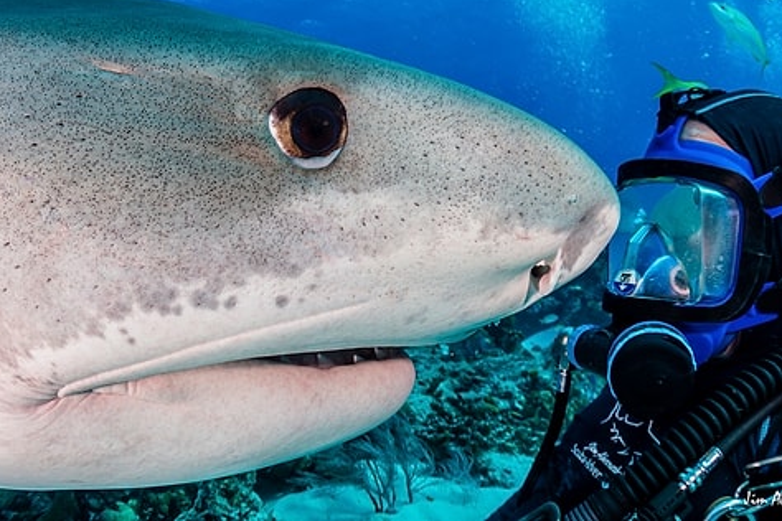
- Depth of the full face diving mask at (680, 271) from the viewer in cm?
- 88.0 cm
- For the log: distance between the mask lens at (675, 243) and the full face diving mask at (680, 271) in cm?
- 3.6 cm
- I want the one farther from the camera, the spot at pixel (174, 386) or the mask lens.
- the mask lens
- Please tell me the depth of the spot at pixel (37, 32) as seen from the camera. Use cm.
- 58.0 cm
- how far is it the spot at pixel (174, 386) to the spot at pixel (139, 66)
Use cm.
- 18.8 cm
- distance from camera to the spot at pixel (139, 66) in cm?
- 56.5 cm
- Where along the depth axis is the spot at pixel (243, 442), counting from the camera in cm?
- 60.4 cm
